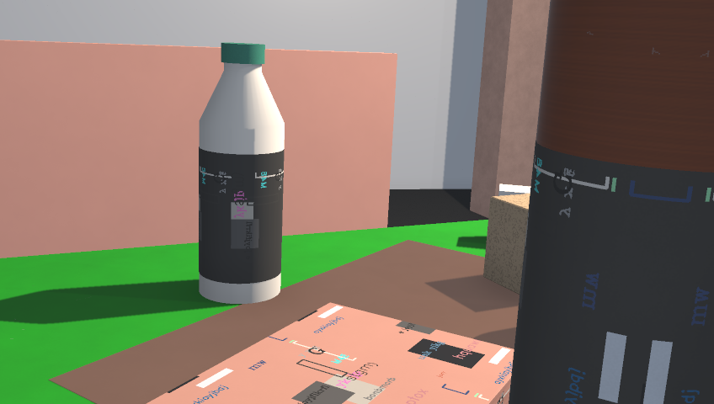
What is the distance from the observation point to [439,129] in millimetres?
4239

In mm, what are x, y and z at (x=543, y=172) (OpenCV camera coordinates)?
(68, -11, 271)

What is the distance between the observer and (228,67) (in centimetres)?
50.9

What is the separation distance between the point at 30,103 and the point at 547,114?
710 millimetres

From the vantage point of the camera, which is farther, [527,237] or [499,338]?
[499,338]

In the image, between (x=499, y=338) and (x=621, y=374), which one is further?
(x=499, y=338)

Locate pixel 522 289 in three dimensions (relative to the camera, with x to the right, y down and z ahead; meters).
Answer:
(0.065, 0.034, 0.292)

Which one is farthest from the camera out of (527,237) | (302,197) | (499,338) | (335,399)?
(302,197)

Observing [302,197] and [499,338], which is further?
[302,197]

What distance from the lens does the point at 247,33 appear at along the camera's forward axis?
386.5 cm

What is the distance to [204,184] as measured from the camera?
51.8 cm

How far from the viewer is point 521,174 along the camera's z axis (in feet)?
12.016

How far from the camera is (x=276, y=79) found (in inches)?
37.14

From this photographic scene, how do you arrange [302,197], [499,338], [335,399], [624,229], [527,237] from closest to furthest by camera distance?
[624,229] → [527,237] → [335,399] → [499,338] → [302,197]

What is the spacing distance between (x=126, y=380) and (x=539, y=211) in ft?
0.829

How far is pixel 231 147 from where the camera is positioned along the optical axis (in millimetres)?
502

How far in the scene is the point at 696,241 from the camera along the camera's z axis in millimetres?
239

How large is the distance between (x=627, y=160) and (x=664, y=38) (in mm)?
39

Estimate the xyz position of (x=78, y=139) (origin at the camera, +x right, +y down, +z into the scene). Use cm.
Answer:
(-32.0, -7.2, 85.8)

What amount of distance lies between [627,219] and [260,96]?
1.039 feet

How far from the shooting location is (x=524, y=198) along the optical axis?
59.5 cm

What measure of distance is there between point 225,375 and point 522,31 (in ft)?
10.938

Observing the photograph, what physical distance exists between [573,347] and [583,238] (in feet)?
0.129
